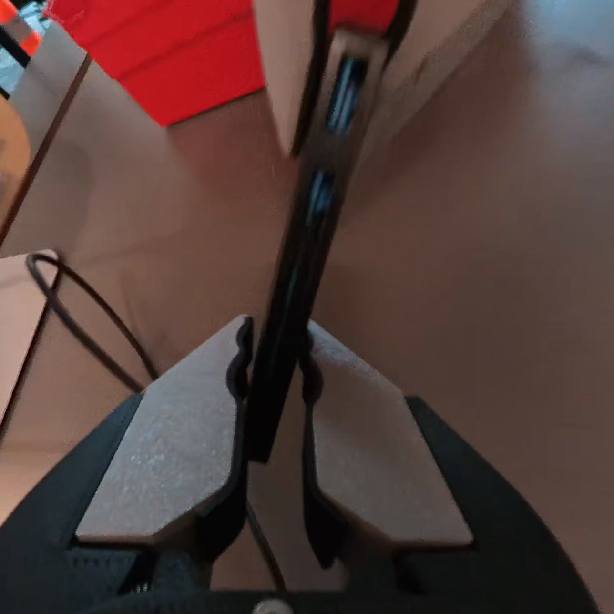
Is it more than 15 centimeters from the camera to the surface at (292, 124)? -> No
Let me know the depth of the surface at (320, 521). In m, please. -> 0.068 meters
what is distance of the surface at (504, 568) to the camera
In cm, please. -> 5.7 centimeters
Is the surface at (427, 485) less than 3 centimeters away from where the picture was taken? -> No
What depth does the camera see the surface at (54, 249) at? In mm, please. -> 336 millimeters
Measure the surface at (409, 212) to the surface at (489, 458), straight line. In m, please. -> 0.129 meters
